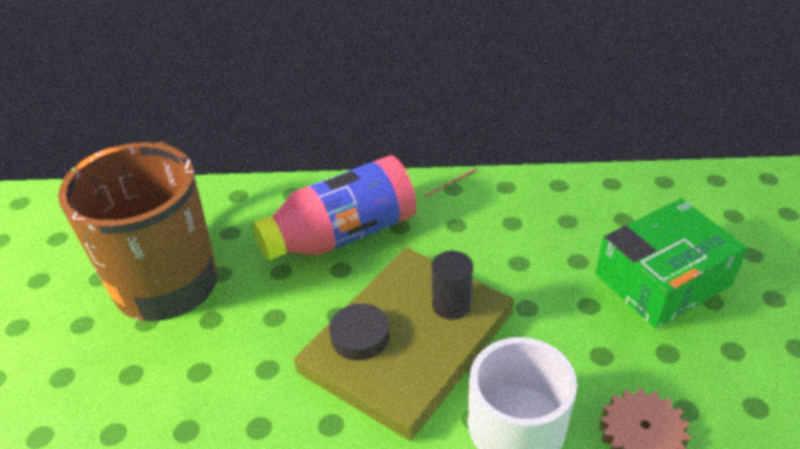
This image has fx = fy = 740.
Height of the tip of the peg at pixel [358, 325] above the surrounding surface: 1.2 centimeters
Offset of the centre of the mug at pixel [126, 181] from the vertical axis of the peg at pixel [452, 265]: 21.4 centimeters
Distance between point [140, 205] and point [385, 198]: 17.7 centimeters
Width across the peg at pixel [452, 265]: 2.7 centimeters
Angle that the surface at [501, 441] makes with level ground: 90°
